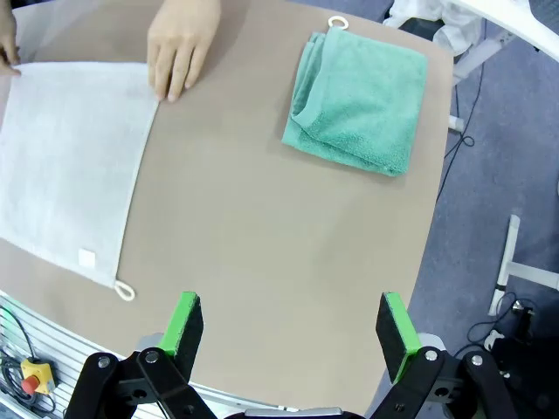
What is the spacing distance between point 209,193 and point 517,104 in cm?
166.7

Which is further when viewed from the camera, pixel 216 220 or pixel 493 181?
pixel 493 181

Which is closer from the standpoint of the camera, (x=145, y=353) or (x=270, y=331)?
(x=145, y=353)

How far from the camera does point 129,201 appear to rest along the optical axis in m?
0.420

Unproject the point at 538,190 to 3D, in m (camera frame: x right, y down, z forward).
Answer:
(1.343, -0.134, 1.256)

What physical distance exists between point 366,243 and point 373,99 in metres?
0.191

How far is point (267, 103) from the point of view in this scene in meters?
0.413

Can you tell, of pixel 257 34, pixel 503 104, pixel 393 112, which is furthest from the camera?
pixel 503 104

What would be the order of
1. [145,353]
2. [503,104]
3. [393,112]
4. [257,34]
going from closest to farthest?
[145,353] → [393,112] → [257,34] → [503,104]

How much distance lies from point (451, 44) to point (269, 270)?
96.2cm

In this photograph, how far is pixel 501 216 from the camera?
4.151 ft

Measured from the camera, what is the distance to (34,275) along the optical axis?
429mm

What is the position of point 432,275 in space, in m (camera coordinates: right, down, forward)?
(0.676, 0.262, 1.283)

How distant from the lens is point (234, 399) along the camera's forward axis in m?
0.560

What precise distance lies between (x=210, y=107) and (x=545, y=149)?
175.1cm

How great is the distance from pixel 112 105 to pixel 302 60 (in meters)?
0.293

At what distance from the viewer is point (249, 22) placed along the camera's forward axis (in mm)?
413

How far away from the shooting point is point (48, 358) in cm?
57.9

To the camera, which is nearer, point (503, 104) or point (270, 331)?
point (270, 331)

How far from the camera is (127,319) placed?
42.4 centimetres

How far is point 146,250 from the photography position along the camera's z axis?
1.380 ft

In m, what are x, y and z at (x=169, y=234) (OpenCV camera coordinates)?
(-0.153, 0.025, 0.419)
